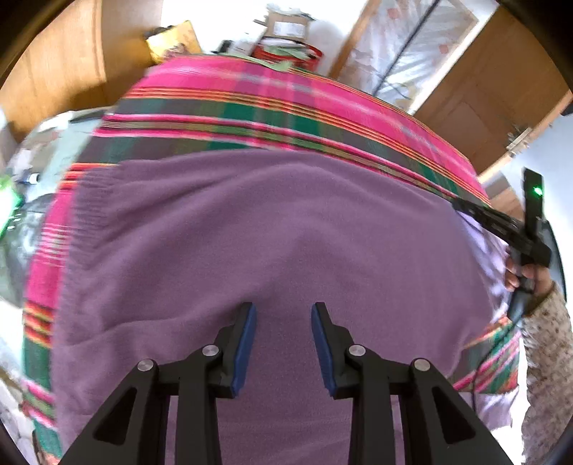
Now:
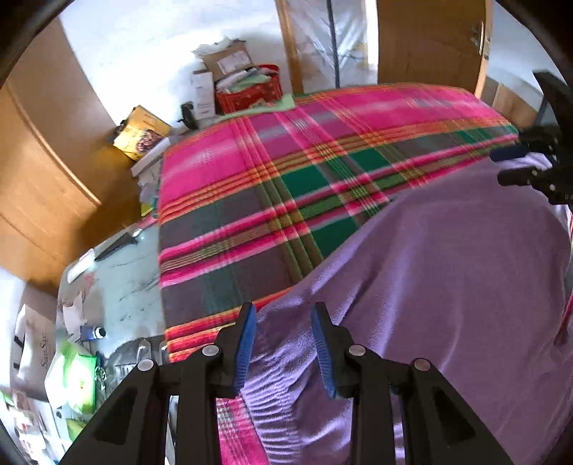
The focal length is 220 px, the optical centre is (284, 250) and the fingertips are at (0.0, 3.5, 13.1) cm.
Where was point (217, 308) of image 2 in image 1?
[109, 160]
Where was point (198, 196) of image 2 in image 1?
[160, 91]
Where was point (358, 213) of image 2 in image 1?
[256, 147]
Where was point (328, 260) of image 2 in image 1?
[185, 154]
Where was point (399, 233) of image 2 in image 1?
[267, 168]
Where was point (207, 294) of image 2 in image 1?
[111, 149]
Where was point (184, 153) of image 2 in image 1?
[179, 63]
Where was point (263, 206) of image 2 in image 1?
[191, 113]
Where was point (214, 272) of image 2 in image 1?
[127, 138]
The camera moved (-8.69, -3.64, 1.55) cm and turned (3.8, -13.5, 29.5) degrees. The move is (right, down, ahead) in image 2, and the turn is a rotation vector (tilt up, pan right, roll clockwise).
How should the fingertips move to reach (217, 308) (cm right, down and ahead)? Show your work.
Match in image 1: (109, 160)
Lens distortion: too large to triangulate
Estimated depth ≈ 15.8 cm
Right of the camera ≈ -5.1 cm
Down from the camera ≈ 4.4 cm
Offset = (right, down, depth) - fingertips = (-5.1, 4.4, 15.8) - (0.0, 3.5, 13.1) = (-5.1, 0.9, 2.7) cm
Between the fingers? no
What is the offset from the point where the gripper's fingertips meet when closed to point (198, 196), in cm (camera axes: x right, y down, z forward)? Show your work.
Match in image 1: (160, 91)
Lens distortion: too large to triangulate
Estimated depth ≈ 21.9 cm
Right of the camera ≈ -9.3 cm
Down from the camera ≈ -5.9 cm
Offset = (right, down, depth) - fingertips = (-9.3, -5.9, 21.9) - (0.0, 3.5, 13.1) = (-9.3, -9.4, 8.8) cm
Between the fingers? no
